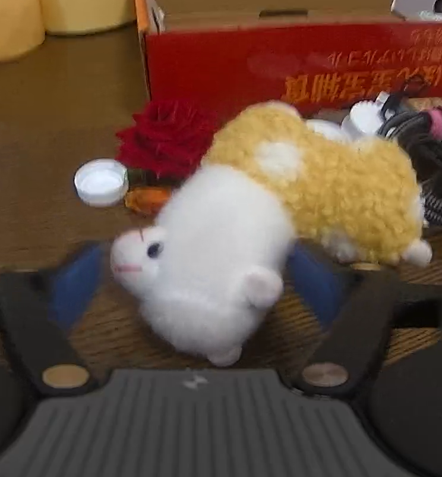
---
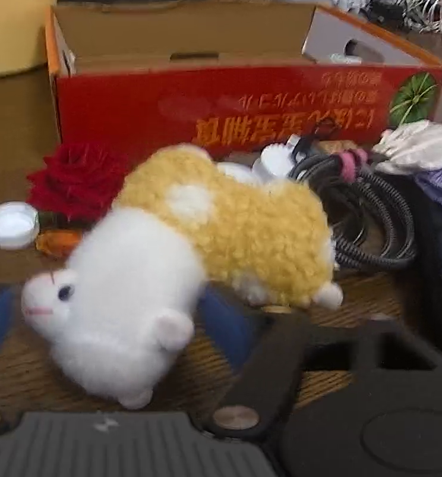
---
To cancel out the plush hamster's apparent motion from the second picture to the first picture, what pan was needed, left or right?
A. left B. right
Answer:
B
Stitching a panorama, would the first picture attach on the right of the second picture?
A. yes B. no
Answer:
B
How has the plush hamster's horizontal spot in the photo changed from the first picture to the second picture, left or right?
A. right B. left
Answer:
B
